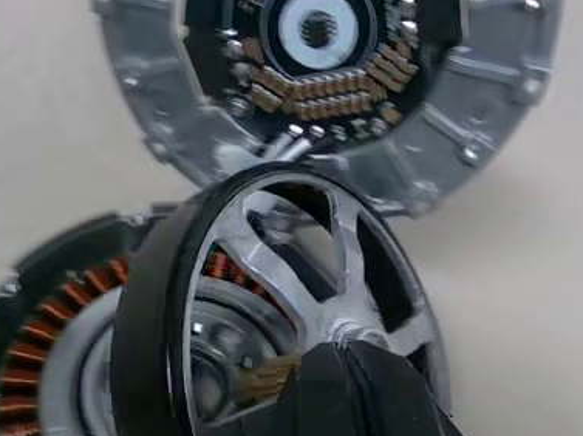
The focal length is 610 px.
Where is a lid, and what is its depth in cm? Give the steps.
Pixel: (388, 45)
Edges: (115, 68), (549, 68)
Apparent span = 549 - 115 = 434 px
Physical span ≈ 9.1 cm
Depth = focal length · physical span / apparent span = 610 · 9.1 / 434 = 12.8 cm
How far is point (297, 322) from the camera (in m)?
0.113
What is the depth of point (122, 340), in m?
0.093
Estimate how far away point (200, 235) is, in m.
0.098
